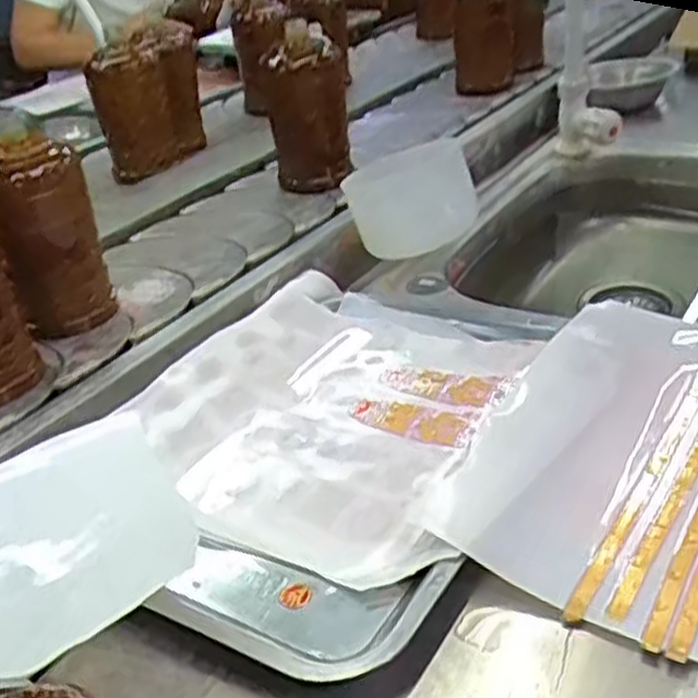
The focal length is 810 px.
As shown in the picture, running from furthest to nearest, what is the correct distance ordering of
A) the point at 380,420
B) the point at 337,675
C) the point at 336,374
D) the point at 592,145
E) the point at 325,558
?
the point at 592,145
the point at 336,374
the point at 380,420
the point at 325,558
the point at 337,675

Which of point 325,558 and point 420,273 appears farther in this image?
point 420,273

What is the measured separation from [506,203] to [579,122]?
6.60 inches

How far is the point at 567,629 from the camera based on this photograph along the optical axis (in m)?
0.402

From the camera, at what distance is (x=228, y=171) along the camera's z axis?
108.3 centimetres

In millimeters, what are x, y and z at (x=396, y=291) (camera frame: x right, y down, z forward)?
(45, -55, 769)

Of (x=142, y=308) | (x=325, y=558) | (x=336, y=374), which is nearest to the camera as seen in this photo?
(x=325, y=558)

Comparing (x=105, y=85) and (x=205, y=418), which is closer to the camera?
(x=205, y=418)

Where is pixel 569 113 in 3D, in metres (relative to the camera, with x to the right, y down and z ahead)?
(0.322, -0.343, 1.176)

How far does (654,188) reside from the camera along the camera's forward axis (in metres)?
1.212

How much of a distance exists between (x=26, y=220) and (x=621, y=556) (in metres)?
0.526

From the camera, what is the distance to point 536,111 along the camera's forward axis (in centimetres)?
134.0

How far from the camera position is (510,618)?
0.415m

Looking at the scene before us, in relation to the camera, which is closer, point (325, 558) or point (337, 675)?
point (337, 675)

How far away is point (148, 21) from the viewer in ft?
3.604

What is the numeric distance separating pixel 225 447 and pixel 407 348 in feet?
0.613

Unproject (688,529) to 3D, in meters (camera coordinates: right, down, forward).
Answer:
(0.185, 0.099, 0.437)

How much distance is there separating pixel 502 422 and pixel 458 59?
3.733ft

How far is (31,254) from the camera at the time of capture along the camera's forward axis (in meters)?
0.686

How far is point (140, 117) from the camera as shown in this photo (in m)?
1.043

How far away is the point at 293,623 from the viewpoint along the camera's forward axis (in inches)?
16.88

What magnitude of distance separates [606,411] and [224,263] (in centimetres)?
41.5

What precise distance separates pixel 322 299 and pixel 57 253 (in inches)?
9.27
